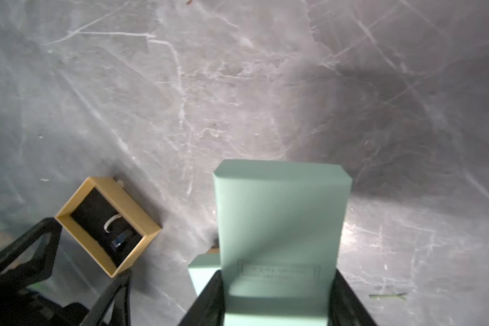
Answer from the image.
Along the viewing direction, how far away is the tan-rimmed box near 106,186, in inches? 7.6 inches
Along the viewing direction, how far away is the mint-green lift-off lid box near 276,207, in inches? 2.8 inches
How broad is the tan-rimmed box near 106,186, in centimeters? 8.8 centimeters
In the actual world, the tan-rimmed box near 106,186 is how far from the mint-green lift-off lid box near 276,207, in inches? 8.1 inches
